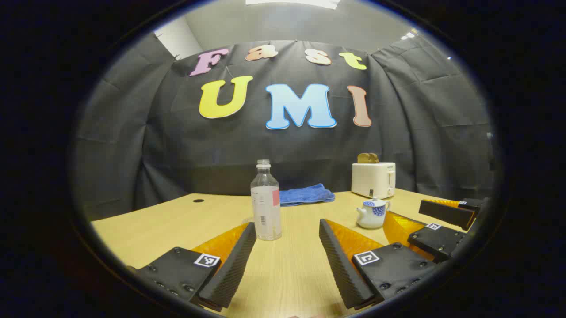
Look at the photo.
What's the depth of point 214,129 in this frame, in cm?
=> 73.1
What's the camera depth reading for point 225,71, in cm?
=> 75.6
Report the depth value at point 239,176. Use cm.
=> 74.3
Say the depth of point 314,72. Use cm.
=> 74.6
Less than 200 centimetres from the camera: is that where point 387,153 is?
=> Yes
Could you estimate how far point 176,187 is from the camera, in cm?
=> 74.8
